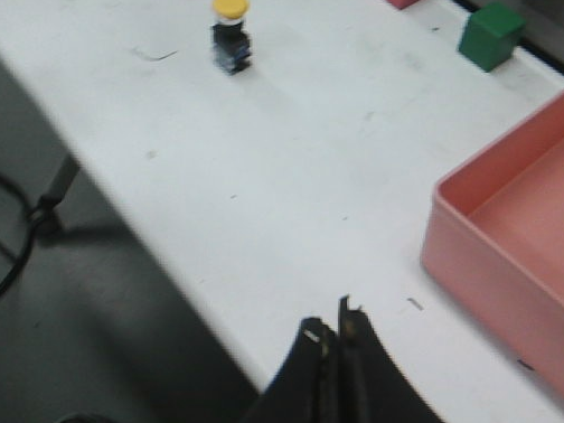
Answer: to be horizontally centred in the photo, the green cube at <494, 27> moves left.
The green cube at <494, 27> is the target; the vertical direction the pink bin at <556, 234> needs to travel in the image is up.
